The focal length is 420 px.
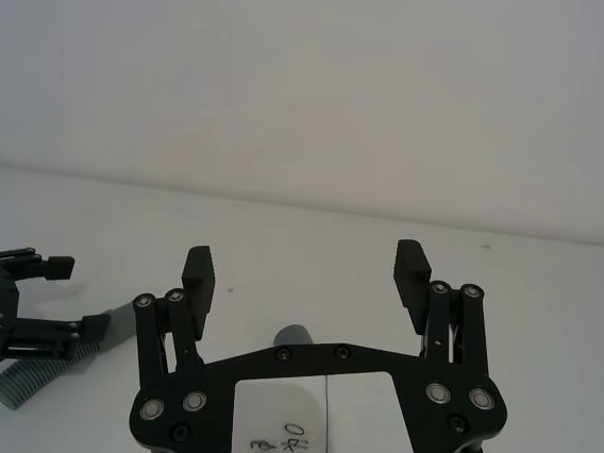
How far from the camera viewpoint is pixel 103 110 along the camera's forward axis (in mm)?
441

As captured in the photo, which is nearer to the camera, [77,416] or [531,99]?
[77,416]

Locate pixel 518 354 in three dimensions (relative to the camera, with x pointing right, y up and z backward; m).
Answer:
(0.163, -0.096, -0.320)

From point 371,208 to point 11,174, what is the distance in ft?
1.395

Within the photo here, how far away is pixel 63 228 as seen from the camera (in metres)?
0.406

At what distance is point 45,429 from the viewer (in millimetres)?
248

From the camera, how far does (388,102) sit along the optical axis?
38.7 cm

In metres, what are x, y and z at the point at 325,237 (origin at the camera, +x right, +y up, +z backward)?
(0.024, -0.011, -0.421)

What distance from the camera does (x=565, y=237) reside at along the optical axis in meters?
0.446

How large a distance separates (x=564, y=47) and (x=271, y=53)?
243 millimetres

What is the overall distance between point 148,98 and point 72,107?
0.094m

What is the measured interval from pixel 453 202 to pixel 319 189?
5.55 inches

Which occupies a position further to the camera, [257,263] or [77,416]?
[257,263]

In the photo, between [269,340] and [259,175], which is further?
[259,175]

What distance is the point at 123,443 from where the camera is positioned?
244 millimetres

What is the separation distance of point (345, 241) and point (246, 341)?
152mm

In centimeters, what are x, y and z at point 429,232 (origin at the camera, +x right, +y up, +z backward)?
(13.2, -0.6, -44.0)

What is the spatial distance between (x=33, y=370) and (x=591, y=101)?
475mm

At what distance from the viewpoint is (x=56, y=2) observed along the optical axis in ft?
1.242

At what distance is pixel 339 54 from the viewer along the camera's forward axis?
367 millimetres

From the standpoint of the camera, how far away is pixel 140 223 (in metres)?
0.421
